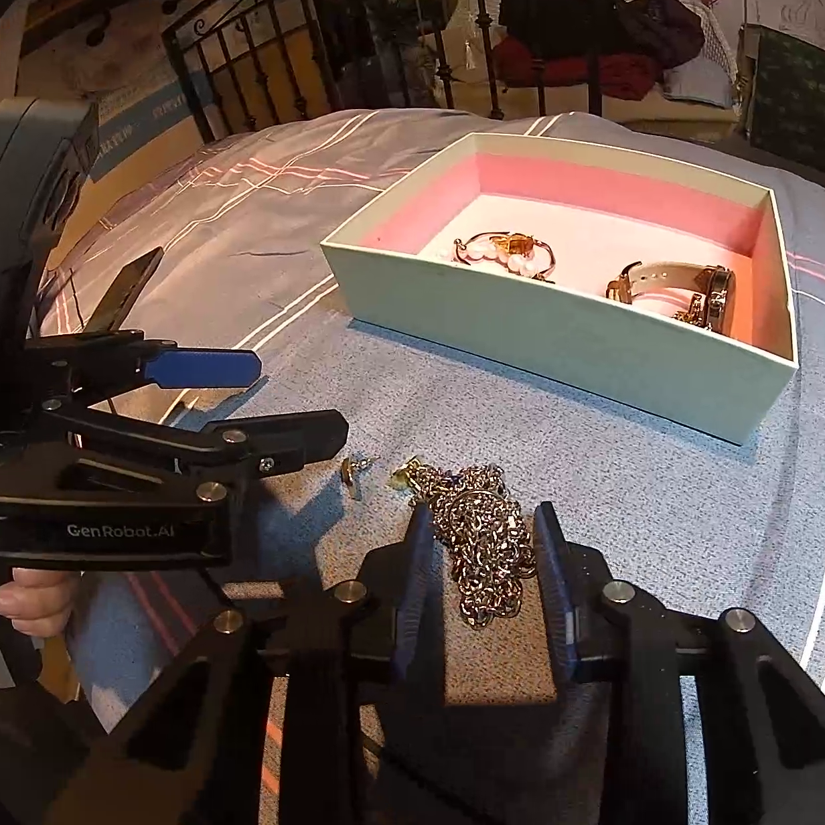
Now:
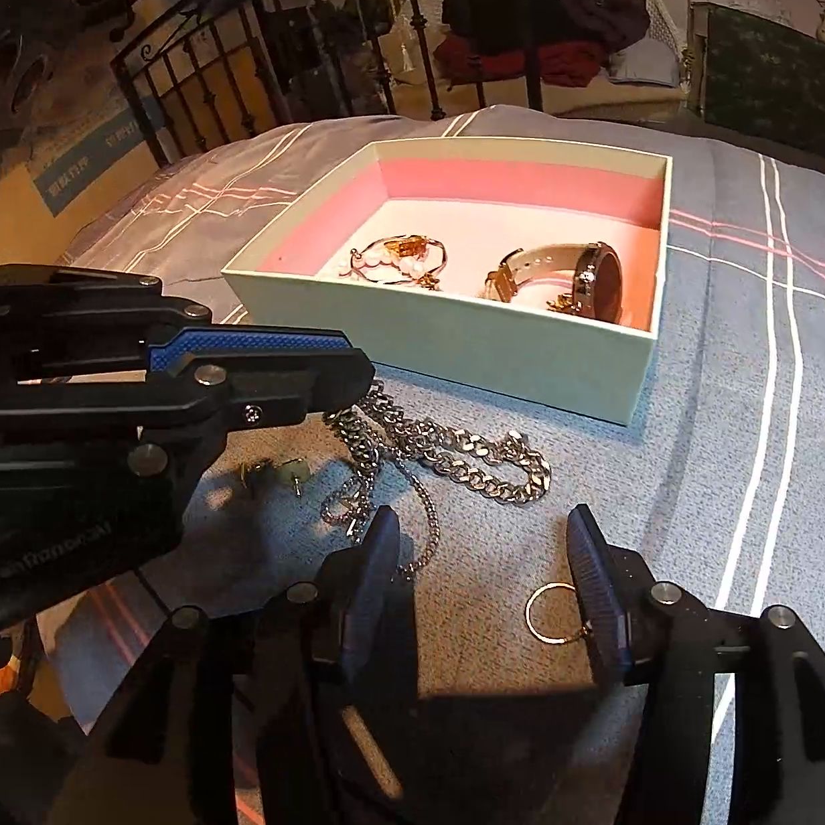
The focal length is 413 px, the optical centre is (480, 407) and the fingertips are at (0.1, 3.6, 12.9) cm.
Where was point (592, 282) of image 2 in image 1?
[723, 306]
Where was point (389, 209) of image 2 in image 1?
[482, 203]
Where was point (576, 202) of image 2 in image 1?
[675, 221]
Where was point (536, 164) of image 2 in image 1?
[634, 177]
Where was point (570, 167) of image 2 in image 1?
[669, 185]
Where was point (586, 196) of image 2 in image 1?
[685, 216]
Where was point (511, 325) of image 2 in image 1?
[655, 335]
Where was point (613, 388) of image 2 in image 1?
[741, 409]
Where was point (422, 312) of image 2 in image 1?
[558, 310]
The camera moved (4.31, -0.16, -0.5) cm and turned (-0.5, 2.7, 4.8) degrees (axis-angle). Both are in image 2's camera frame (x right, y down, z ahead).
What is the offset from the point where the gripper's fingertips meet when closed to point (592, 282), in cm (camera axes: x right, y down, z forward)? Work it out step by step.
In image 1: (723, 306)
Lens distortion: too large to triangulate
Depth ≈ 14.7 cm
Right of the camera ≈ 4.2 cm
Down from the camera ≈ -4.7 cm
Offset = (right, down, depth) - fingertips = (4.2, -4.7, 14.7) - (0.1, 3.6, 12.9) = (4.1, -8.3, 1.8) cm
Between the fingers? no
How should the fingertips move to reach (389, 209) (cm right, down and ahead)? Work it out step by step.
In image 1: (482, 203)
Lens distortion: too large to triangulate
Depth ≈ 27.0 cm
Right of the camera ≈ -6.6 cm
Down from the camera ≈ -14.4 cm
Offset = (right, down, depth) - fingertips = (-6.6, -14.4, 27.0) - (0.1, 3.6, 12.9) = (-6.7, -18.0, 14.1) cm
Between the fingers? no
